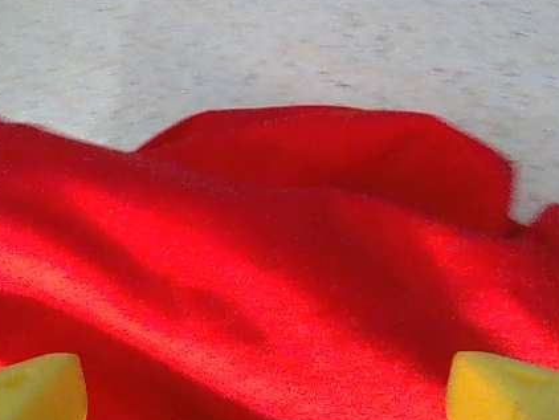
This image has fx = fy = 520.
[request] Determine the additional camera distance of the spot at pixel [166, 94] over the spot at pixel [514, 159]. Use a full sentence.
[reply] The camera's distance to the spot at pixel [166, 94] is greater than its distance to the spot at pixel [514, 159] by 9.5 centimetres.
[request] Report the depth value at the spot at pixel [439, 419]. Use a full sentence.
[reply] The estimated depth of the spot at pixel [439, 419] from the camera is 14.1 centimetres.
[request] How far away from the viewer does the spot at pixel [90, 110] sit? Use a full sentence.
[reply] The spot at pixel [90, 110] is at a depth of 38.0 centimetres.
[request] I'd like to know how much farther the spot at pixel [121, 27] is than the spot at pixel [53, 322] from where the camera is. Use a full sentence.
[reply] The difference in camera distance, the spot at pixel [121, 27] minus the spot at pixel [53, 322], is 26.0 centimetres.
[request] What's the distance from my viewpoint to the spot at pixel [192, 85]? Use a full sentence.
[reply] The spot at pixel [192, 85] is at a depth of 35.6 centimetres.
[request] Calculate the distance from the spot at pixel [90, 110] to the spot at pixel [121, 27]. Use a full sentence.
[reply] A straight line from the spot at pixel [90, 110] to the spot at pixel [121, 27] would be 7.8 centimetres long.
